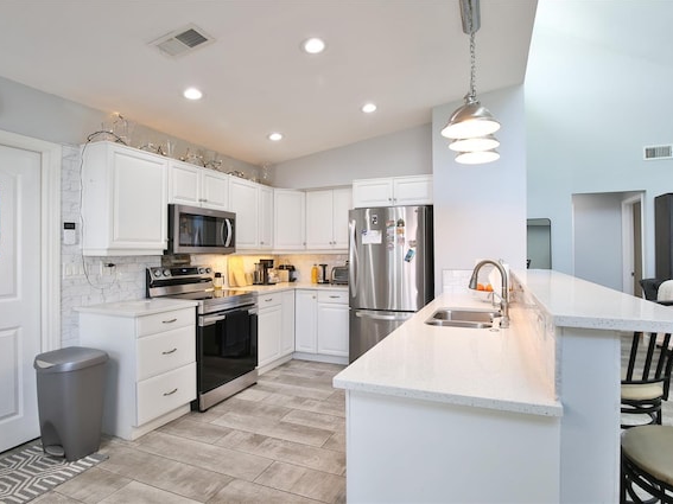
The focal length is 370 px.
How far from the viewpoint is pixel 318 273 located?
4.80 metres

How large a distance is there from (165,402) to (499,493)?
244 cm

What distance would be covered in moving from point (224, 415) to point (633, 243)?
22.2ft

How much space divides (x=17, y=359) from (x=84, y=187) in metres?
1.25

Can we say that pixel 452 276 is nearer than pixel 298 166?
Yes

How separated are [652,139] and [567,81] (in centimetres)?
146

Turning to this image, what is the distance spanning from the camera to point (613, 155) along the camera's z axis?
17.5 ft

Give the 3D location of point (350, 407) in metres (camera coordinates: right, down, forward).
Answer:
(0.05, 0.52, 1.23)

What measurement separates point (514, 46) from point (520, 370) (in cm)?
250

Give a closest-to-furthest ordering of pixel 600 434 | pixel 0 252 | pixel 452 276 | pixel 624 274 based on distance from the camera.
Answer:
pixel 600 434, pixel 0 252, pixel 452 276, pixel 624 274

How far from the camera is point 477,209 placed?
3.52 metres

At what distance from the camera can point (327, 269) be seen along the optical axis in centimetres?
479

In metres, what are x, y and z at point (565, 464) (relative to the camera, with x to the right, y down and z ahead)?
(0.63, 0.58, 0.99)

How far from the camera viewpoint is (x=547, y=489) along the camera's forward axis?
101 cm

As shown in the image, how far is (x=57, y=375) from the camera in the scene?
2284 mm

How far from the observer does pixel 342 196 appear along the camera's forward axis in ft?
15.1

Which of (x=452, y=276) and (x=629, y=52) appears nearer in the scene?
(x=452, y=276)

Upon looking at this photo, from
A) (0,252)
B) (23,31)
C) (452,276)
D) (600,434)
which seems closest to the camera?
(600,434)

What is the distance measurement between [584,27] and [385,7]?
488 centimetres

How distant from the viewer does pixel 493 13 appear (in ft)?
7.58

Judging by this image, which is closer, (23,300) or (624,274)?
(23,300)

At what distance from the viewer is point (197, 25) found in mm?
2134

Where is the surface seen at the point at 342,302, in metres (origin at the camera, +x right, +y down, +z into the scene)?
(0.07, 0.58, 4.22)
